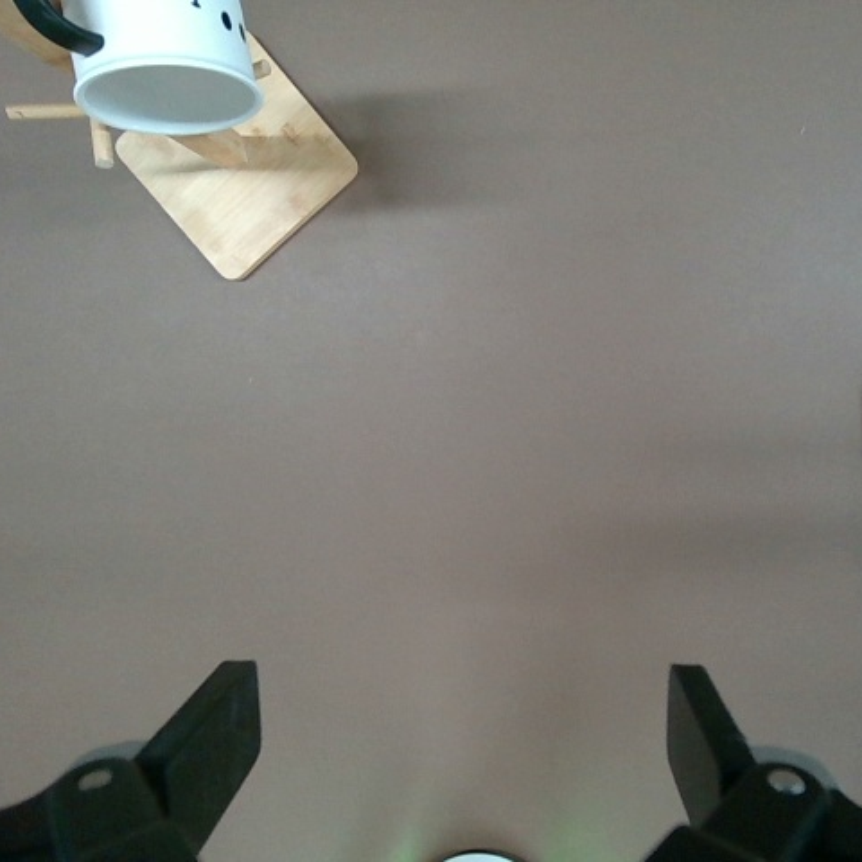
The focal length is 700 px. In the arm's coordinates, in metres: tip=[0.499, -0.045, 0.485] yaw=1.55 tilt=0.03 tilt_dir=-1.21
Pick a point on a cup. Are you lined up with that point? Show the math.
Cup: at (164, 67)
Where the gripper would land: (510, 453)
Offset right in the image ≈ -0.160 m
Offset up in the image ≈ 0.229 m
Image right, in the arm's axes = (cos(yaw), sin(yaw)) = (cos(1.55), sin(1.55)) = (0.021, 1.000)
Image up, in the arm's axes = (-sin(yaw), cos(yaw)) = (-1.000, 0.021)
Move = offset right × image right + offset up × image up = -0.160 × (0.021, 1.000) + 0.229 × (-1.000, 0.021) = (-0.232, -0.155) m
Goal = tip + move = (0.499, -0.045) + (-0.232, -0.155) = (0.267, -0.200) m
Distance to move = √((-0.232)² + (-0.155)²) = 0.279 m
Lined up (within 0.02 m)? 0.279 ≥ 0.02, so no
